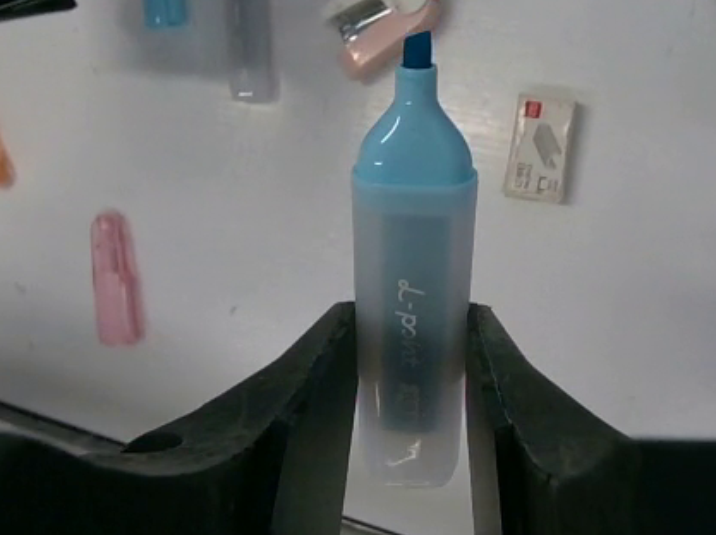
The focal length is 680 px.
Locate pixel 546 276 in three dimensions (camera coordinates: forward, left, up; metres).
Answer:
(0.363, -0.104, -0.005)

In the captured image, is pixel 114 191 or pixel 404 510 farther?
pixel 114 191

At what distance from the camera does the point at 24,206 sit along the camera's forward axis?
48.2cm

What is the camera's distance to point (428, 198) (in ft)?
0.403

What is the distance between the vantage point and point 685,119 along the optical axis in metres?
0.326

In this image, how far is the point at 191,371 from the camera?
45.2 centimetres

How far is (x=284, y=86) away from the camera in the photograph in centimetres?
40.3

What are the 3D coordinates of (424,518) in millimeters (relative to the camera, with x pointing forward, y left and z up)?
(409, -41, -151)

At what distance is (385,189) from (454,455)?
7.3 centimetres

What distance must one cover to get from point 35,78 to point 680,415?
1.488 feet

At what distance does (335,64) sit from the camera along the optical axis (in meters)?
0.390

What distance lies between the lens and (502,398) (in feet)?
0.296

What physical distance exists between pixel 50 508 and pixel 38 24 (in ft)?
1.616

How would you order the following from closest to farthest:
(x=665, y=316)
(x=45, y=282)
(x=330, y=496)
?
(x=330, y=496), (x=665, y=316), (x=45, y=282)

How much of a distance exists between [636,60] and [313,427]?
30.9 cm

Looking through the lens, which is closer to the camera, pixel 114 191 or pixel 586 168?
pixel 586 168

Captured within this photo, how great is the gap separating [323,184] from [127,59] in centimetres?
15.5

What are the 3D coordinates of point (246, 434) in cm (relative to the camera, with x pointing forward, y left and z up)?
(8.0, 1.3, -1.9)

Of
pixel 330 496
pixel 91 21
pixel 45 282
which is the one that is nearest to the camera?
pixel 330 496

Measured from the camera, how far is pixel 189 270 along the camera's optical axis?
0.443 metres

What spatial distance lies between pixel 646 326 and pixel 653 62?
13.9 centimetres

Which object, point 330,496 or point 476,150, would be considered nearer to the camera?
point 330,496

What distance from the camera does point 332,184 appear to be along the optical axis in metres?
0.400
